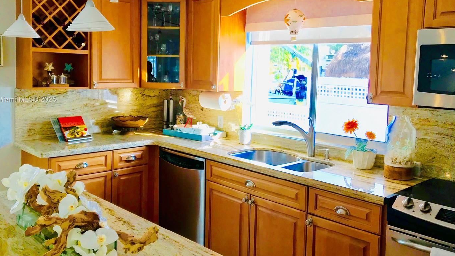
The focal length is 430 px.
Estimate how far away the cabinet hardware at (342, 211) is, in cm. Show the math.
Edges: (333, 210), (349, 211)
Actual size ≈ 8.8 cm
Size in pixels = sqrt((349 - 333)^2 + (211 - 210)^2) = 16 px
Depth = focal length * actual size / size in pixels = 430 * 8.8 / 16 = 236.5 cm
